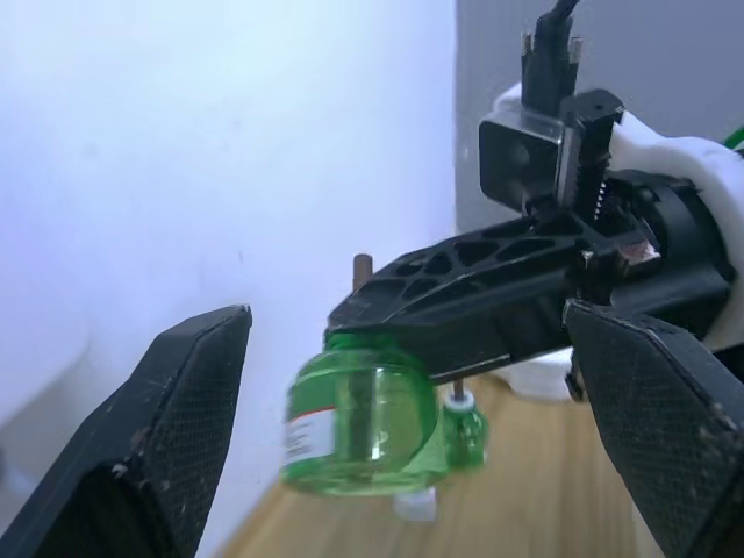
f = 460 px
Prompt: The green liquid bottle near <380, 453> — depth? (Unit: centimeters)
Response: 9.8 cm

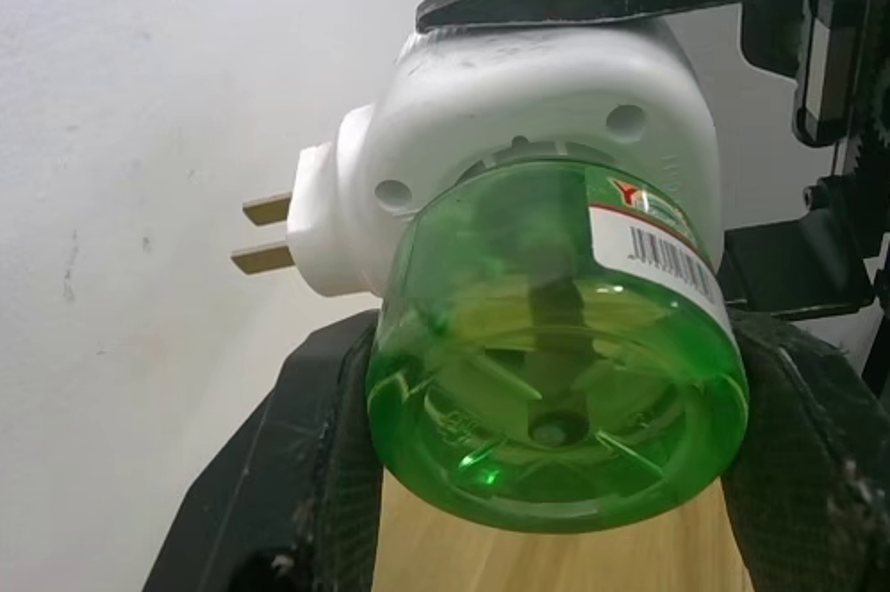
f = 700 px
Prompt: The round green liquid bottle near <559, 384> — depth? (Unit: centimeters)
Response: 7.4 cm

